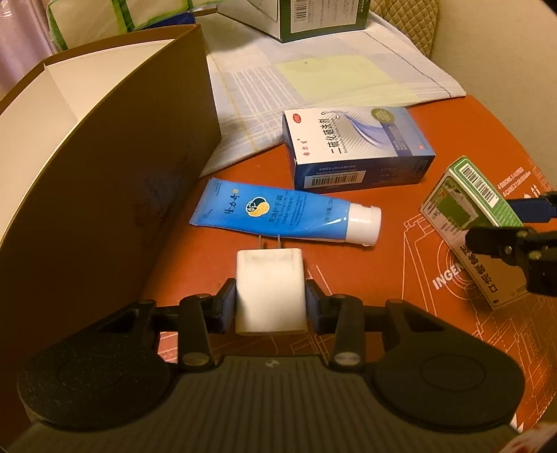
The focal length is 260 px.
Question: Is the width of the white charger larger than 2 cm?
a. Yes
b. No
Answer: a

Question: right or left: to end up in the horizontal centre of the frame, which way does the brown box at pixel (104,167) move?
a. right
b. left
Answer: a

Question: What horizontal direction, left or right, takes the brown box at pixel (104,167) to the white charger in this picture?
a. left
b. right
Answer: b

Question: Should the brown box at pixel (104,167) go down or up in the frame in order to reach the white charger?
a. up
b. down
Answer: b

